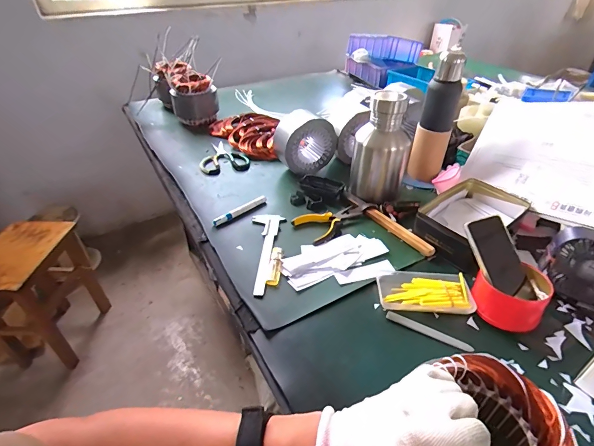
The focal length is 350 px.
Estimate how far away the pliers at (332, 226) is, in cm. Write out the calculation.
Edge pixels: (292, 225), (362, 213)
Real size across the line of sight: about 15.1 cm
Size in pixels = sqrt((362 - 292)^2 + (225 - 213)^2) = 71 px
Depth = focal length * real size / size in pixels = 350 * 15.1 / 71 = 74.4 cm
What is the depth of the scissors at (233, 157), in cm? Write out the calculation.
Edge pixels: (199, 163), (250, 163)
Real size across the line of sight: about 14.3 cm
Size in pixels = 250 - 199 = 51 px
Depth = focal length * real size / size in pixels = 350 * 14.3 / 51 = 98.1 cm
